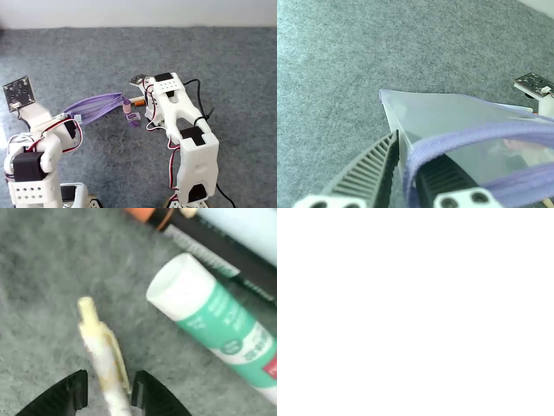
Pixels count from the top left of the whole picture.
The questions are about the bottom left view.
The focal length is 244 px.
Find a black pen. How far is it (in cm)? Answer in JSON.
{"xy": [211, 256], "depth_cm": 8.5}
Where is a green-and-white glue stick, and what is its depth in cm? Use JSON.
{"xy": [211, 322], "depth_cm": 8.3}
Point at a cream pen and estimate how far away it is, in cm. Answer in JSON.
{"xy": [106, 366], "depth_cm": 11.6}
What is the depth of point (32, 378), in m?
0.132
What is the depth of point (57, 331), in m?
0.114
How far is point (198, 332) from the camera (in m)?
0.087
